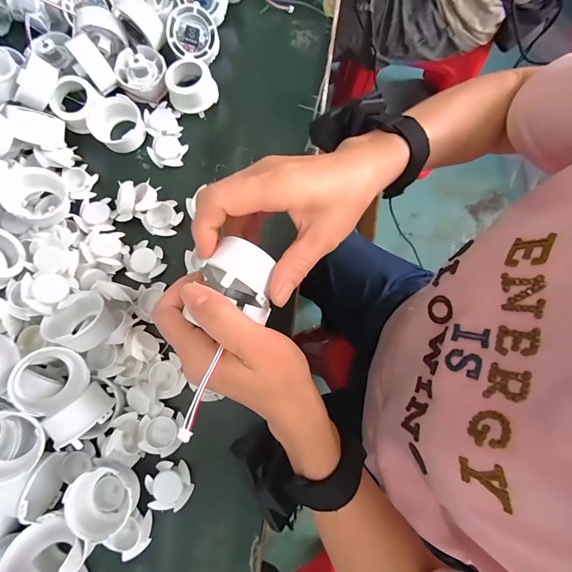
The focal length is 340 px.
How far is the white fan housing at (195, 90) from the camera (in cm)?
38.1
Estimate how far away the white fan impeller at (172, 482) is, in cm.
30.5
